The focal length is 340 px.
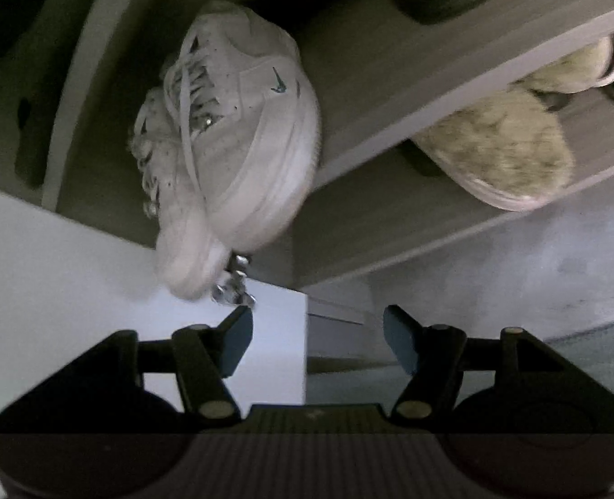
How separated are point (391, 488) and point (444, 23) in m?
0.20

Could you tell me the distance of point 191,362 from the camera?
0.238 ft

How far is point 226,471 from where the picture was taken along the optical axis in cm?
4.2

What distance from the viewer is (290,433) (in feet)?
0.17

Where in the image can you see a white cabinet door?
(61, 268)

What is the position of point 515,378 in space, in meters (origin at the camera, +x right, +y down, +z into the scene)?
(0.045, 0.028, 0.060)

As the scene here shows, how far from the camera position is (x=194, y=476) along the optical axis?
41mm

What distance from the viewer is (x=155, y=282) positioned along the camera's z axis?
28.8cm

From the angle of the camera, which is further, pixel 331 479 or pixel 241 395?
pixel 241 395

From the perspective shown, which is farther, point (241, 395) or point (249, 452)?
point (241, 395)

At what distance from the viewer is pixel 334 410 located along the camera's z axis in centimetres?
5.9

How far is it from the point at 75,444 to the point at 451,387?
3.04 inches

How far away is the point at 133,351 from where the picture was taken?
0.240ft

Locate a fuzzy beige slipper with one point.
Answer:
(500, 151)

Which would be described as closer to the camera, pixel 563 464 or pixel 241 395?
pixel 563 464

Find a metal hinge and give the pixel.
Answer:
(233, 287)

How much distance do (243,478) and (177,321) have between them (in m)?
0.28

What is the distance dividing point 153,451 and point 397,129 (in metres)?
0.18

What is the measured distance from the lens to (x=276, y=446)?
0.158 ft

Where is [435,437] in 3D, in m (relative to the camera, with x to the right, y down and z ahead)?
(0.021, 0.032, 0.048)
